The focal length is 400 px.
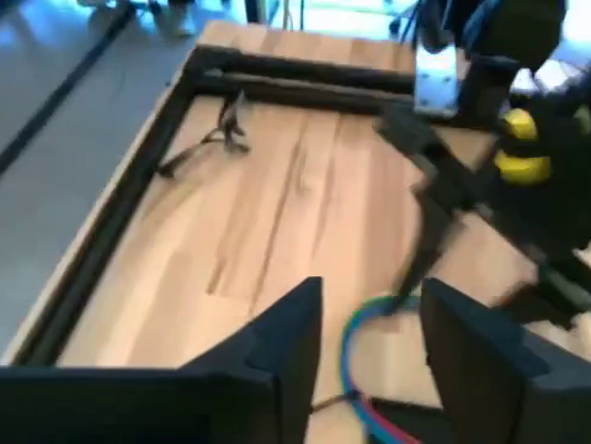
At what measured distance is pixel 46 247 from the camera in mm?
1340

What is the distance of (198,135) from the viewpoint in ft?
1.61

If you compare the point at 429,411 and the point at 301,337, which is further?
the point at 429,411

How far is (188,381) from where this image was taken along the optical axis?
3.5cm

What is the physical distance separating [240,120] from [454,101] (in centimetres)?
27.0

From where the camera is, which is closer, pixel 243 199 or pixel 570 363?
pixel 570 363

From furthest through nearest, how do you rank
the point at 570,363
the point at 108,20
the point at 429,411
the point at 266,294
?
the point at 108,20, the point at 266,294, the point at 429,411, the point at 570,363

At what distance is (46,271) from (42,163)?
1.624ft

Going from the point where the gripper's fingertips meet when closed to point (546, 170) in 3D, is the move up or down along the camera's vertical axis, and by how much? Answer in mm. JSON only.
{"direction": "up", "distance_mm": 41}

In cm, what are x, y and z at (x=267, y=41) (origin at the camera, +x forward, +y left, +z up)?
(61.2, 4.0, 27.4)

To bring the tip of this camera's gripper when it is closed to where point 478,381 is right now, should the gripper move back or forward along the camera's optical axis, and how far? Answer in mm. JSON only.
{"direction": "back", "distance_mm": 41}

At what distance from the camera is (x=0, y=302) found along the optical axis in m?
1.23

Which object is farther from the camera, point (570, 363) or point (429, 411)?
point (429, 411)

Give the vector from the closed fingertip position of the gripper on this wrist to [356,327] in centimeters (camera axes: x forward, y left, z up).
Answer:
(24.2, -3.3, -7.3)

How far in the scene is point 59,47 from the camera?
2021mm

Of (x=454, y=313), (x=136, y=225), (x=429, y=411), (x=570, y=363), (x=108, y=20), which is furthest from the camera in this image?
(x=108, y=20)

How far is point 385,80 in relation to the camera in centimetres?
53.2

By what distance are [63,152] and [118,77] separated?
491 mm

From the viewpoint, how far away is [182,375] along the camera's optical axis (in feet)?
0.12

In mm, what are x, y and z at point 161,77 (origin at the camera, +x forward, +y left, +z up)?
(1886, 602, 660)

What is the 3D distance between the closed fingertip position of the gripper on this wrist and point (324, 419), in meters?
0.24

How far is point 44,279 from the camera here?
50.06 inches

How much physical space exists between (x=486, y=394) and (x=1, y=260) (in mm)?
1562

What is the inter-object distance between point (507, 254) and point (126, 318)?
371mm

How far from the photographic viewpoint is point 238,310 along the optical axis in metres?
0.36

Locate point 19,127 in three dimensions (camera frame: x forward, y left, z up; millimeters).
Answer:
(1683, 1085, 372)

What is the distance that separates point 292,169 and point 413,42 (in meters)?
0.32
